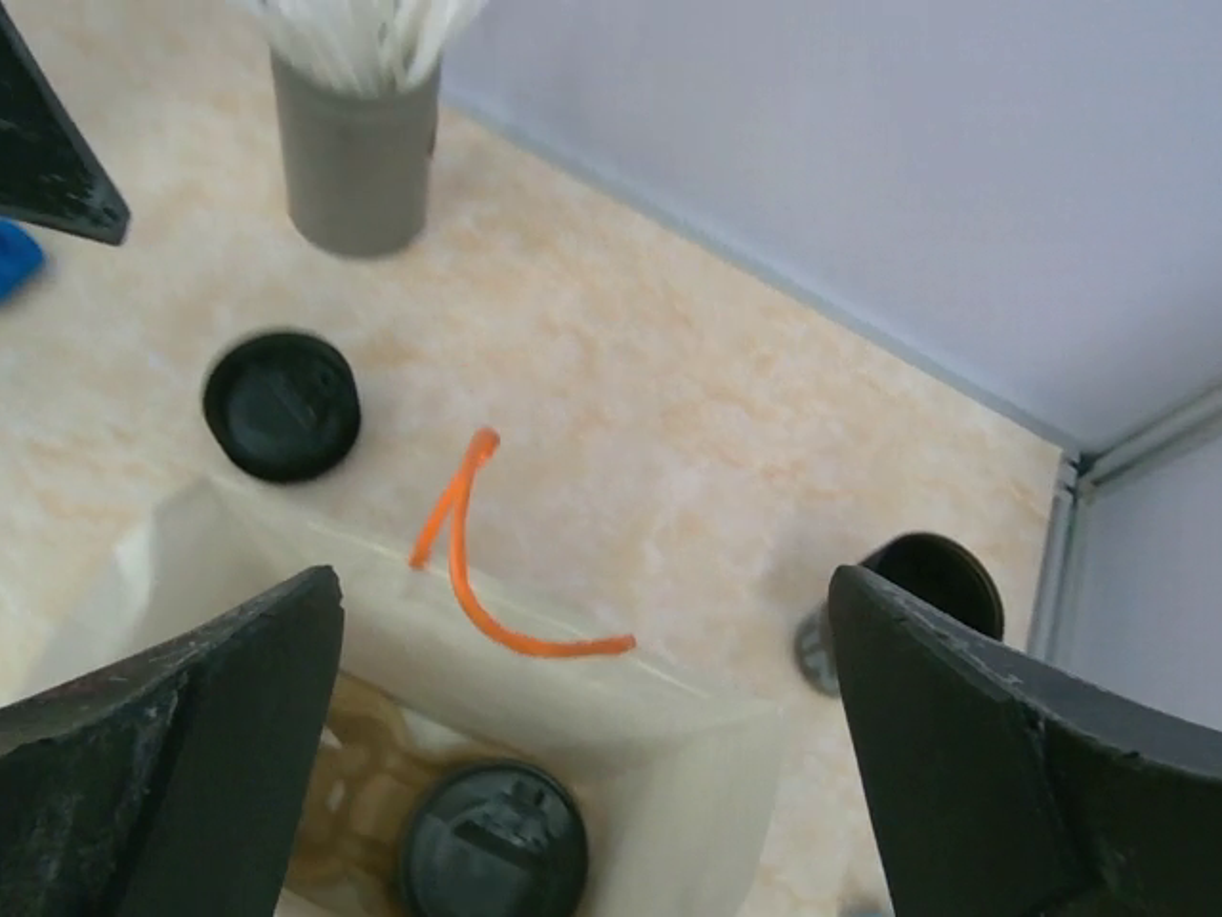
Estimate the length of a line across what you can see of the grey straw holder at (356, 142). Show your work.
True size ≈ 9.9 cm
Edge pixels: (283, 152), (428, 166)
Apparent size = √((428 − 283)² + (166 − 152)²) = 146 px
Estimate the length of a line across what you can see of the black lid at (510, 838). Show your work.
True size ≈ 8.2 cm
Edge pixels: (405, 838), (585, 838)
Apparent size = 585 − 405 = 180 px
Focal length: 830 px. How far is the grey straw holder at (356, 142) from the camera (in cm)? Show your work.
Distance from the camera = focal length × true size / apparent size = 830 × 9.9 / 146 = 56.3 cm
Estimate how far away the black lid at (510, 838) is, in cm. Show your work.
Distance from the camera = focal length × true size / apparent size = 830 × 8.2 / 180 = 37.8 cm
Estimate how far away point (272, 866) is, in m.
0.114
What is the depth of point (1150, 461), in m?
0.718
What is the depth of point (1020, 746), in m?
0.082
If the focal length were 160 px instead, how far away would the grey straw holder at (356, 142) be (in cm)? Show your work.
Distance from the camera = focal length × true size / apparent size = 160 × 9.9 / 146 = 10.8 cm
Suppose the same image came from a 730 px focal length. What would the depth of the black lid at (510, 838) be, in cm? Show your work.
Distance from the camera = focal length × true size / apparent size = 730 × 8.2 / 180 = 33.3 cm
